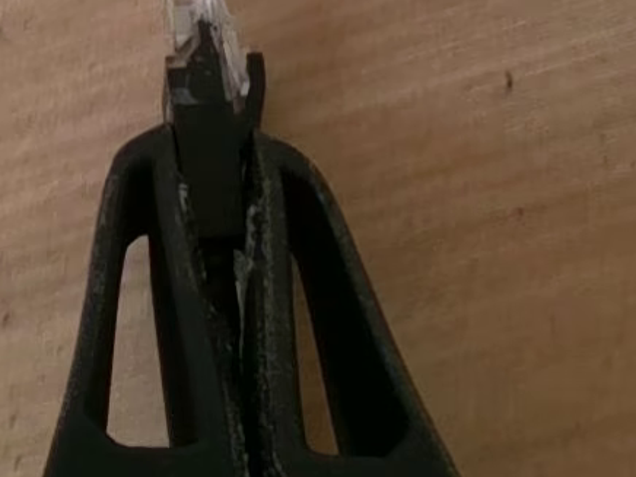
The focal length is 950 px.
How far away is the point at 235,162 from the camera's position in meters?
0.116

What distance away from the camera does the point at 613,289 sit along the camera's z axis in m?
0.128

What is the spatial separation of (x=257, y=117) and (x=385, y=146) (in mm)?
19

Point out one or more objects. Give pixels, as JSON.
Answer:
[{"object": "ethernet cable", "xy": [204, 50]}]

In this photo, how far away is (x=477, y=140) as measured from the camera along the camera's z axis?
13.4 cm

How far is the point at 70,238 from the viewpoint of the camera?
0.424 ft

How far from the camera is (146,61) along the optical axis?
0.138 meters

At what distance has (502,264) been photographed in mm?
129

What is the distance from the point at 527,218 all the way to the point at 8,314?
0.230 feet

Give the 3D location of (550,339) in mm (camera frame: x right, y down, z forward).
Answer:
(28, 12, 126)

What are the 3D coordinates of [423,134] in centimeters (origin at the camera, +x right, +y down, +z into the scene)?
(1.4, -1.4, 13.5)

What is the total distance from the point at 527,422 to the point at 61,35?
84 mm

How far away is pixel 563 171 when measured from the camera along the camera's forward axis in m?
0.133

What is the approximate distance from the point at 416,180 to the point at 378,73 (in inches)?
0.67

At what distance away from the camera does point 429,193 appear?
132 mm
